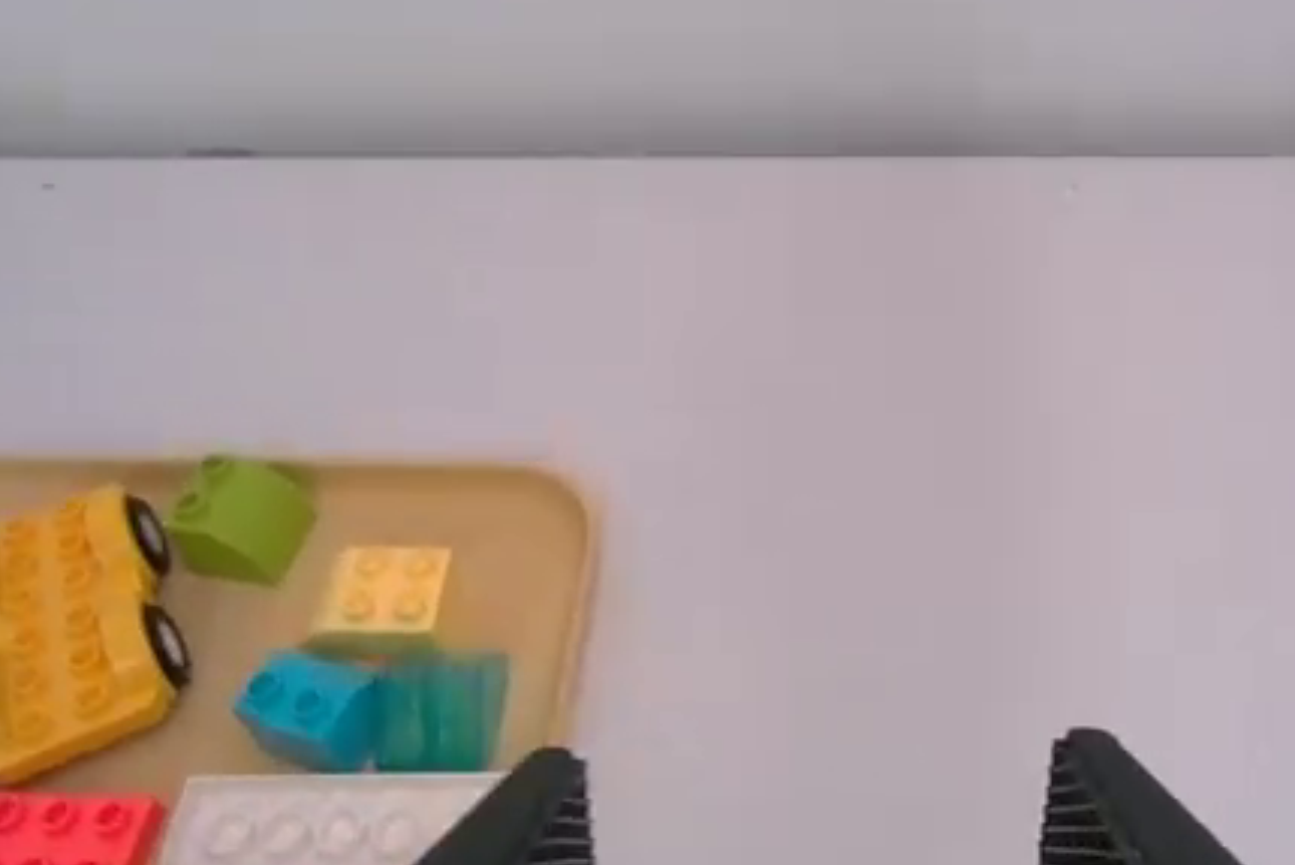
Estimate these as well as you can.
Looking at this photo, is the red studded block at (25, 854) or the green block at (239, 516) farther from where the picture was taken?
The green block.
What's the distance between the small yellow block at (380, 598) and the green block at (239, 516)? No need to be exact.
6 cm.
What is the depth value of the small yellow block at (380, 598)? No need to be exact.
37 cm.
